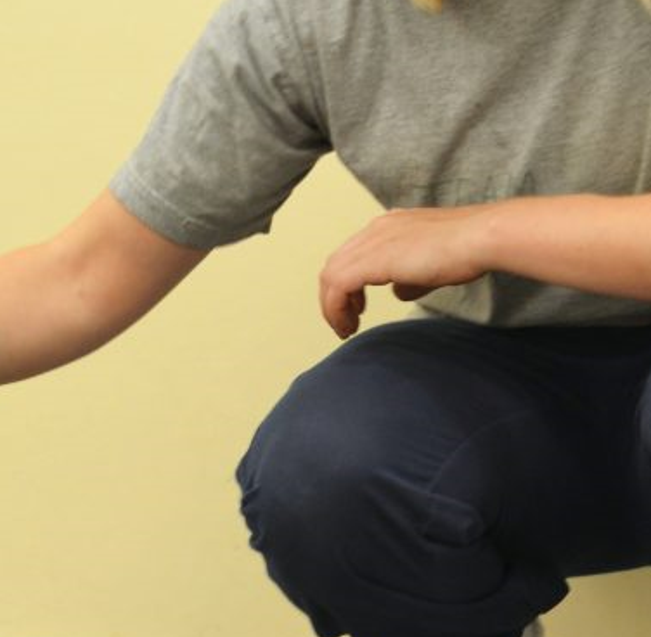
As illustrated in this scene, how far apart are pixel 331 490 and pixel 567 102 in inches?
16.0

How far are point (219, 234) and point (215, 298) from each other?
0.54 metres

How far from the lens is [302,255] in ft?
8.10

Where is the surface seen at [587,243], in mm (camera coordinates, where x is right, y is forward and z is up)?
(216, 1711, 62)

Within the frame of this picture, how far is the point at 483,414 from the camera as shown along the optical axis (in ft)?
6.20

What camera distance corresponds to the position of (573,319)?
6.38ft

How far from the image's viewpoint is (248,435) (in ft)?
8.36

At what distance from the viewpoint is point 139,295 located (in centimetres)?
200

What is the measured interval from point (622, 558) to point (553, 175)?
387mm

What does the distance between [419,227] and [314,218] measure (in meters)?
0.67

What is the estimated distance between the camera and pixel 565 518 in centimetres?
194

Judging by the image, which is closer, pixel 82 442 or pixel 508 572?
pixel 508 572

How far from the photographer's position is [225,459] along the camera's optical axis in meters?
2.57

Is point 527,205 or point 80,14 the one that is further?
point 80,14

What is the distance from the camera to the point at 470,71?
6.19ft

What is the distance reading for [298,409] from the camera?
1.90m

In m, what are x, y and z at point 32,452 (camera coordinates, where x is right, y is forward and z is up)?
(-0.38, 2.68, -0.17)

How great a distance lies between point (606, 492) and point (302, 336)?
2.13ft

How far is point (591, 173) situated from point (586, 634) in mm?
728

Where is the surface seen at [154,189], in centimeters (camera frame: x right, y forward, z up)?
(-16, 197, 12)

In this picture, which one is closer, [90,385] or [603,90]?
[603,90]
